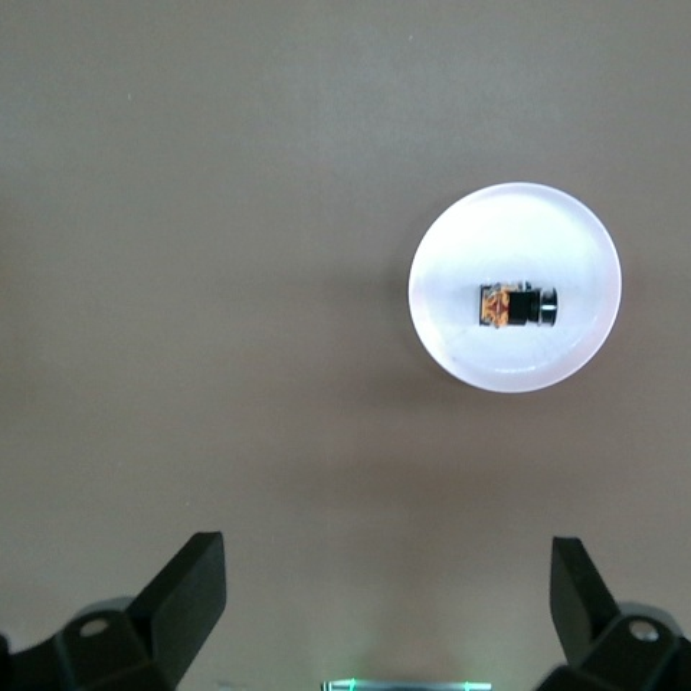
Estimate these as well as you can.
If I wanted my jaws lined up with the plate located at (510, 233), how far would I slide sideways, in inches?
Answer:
right 3.3 in
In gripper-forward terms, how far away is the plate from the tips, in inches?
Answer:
approximately 13.2 in
